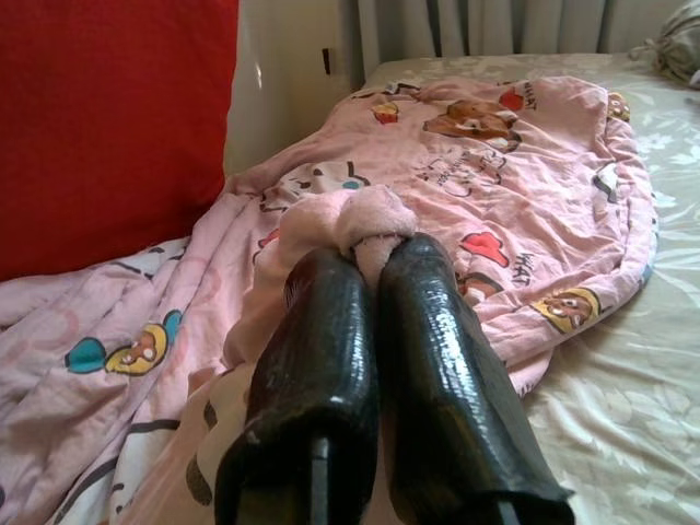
Input: How far away from the viewer does point (41, 293) sit? Use cm. Just the number.
Output: 51.3
Input: How far from the camera would you say point (604, 258) is? Use cm. Just the number.
Output: 54.1
Input: From where the camera sits, does point (146, 385) lie nearer than point (628, 218)?
Output: yes
Input: Roughly how far is point (604, 337) from point (41, 293) in the actual scene? Use cm. Just the number.
Output: 65.1
Input: Tell me which of point (604, 337) and point (503, 201) sits nearer to the lens.
Output: point (604, 337)
Input: is the camera less than 3 cm away from point (396, 269)
Output: no
Input: Give an estimate of the distance between point (146, 385) and point (503, 201). Use cm. Just the number.
Output: 55.2
